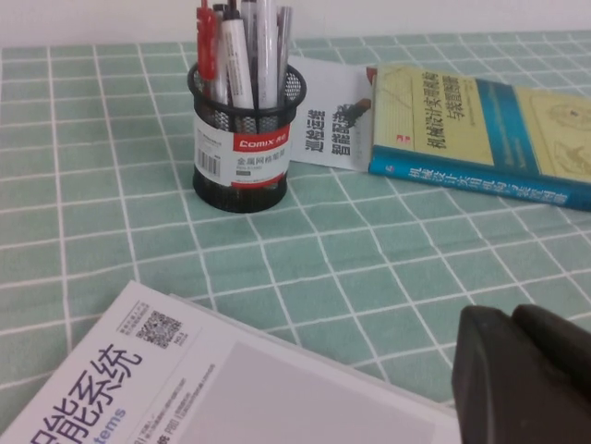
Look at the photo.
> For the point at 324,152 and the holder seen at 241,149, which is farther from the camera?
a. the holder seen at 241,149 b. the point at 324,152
b
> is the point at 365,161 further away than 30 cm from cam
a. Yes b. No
a
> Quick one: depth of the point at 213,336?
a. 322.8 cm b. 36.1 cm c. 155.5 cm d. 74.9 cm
b
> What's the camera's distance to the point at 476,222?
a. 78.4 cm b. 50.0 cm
b
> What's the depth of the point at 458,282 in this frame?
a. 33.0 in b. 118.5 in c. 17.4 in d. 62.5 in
c
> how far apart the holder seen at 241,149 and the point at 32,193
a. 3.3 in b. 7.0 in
b
